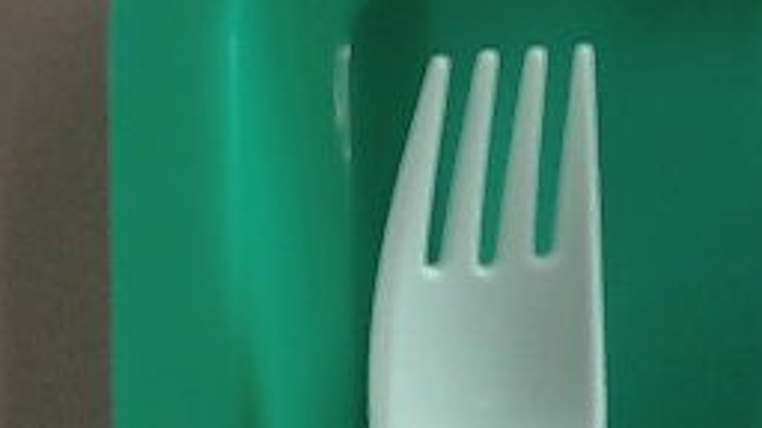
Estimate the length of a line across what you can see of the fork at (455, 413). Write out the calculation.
Actual size ≈ 2.5 cm
Opposite edges: (370, 413), (605, 413)
Size in the image = 605 − 370 = 235 px
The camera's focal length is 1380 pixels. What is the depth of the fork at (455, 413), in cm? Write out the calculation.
Distance from the camera = focal length × actual size ÷ size in the image = 1380 × 2.5 ÷ 235 = 14.7 cm
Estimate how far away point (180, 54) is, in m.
0.147
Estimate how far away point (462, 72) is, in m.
0.176
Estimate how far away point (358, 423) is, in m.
0.174
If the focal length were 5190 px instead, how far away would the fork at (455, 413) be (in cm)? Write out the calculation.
Distance from the camera = focal length × actual size ÷ size in the image = 5190 × 2.5 ÷ 235 = 55.2 cm
